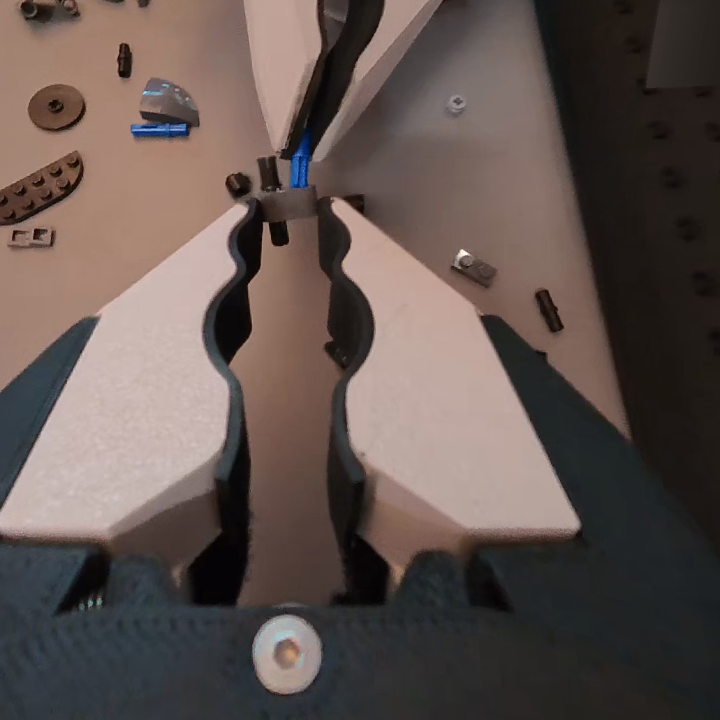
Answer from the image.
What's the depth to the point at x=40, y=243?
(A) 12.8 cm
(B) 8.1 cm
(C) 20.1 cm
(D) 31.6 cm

C

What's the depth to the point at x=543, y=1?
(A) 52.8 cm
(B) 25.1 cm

B

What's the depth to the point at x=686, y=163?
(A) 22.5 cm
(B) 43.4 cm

A

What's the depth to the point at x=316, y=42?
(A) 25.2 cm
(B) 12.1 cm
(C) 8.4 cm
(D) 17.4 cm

B

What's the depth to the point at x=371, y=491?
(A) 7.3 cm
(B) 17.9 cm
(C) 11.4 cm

A

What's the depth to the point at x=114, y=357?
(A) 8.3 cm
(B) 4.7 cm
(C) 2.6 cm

A

